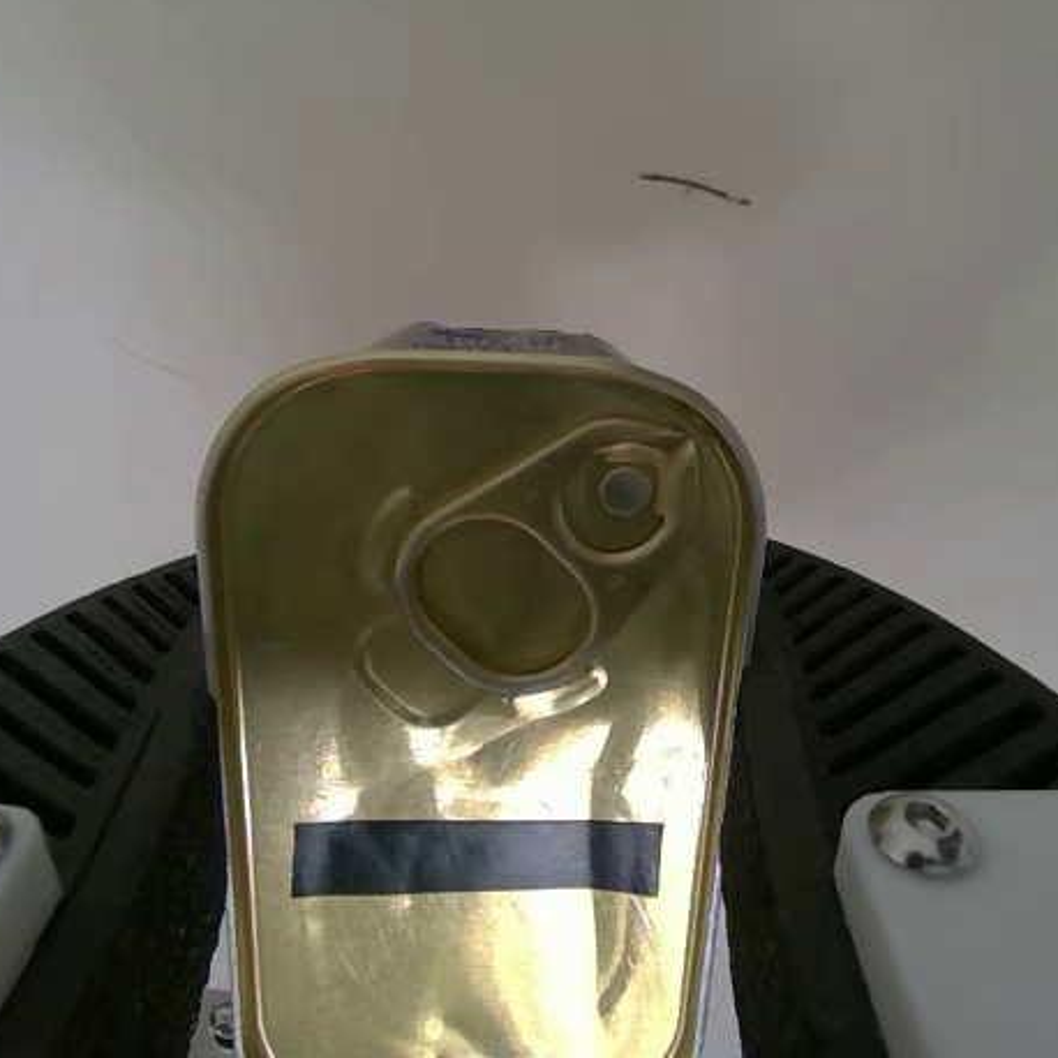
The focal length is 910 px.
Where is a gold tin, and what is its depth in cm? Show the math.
Position in the image: (474, 761)
Edges: (213, 690), (735, 690)
Apparent span = 735 − 213 = 522 px
True span ≈ 5.1 cm
Depth = focal length × true span ÷ apparent span = 910 × 5.1 ÷ 522 = 8.9 cm
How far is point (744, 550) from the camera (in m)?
0.09
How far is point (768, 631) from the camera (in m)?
0.10
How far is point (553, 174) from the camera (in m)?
0.19
